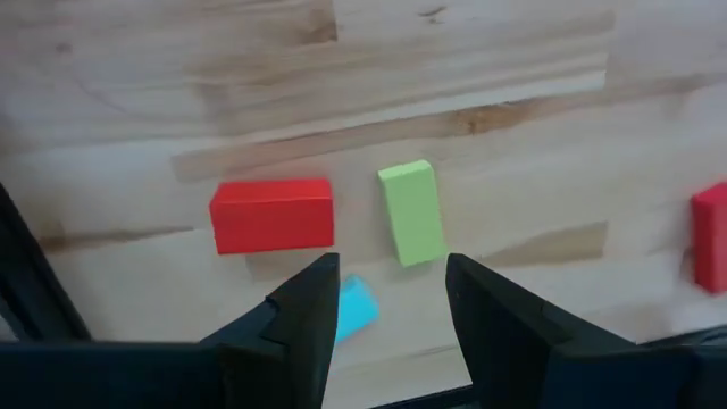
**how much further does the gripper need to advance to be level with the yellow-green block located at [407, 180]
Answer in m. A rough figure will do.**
Estimated 0.11 meters.

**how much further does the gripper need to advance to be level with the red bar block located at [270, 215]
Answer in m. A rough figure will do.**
Estimated 0.08 meters.

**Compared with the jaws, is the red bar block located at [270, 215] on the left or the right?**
I'm going with left.

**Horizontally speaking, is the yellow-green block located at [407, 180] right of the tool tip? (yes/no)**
Yes.

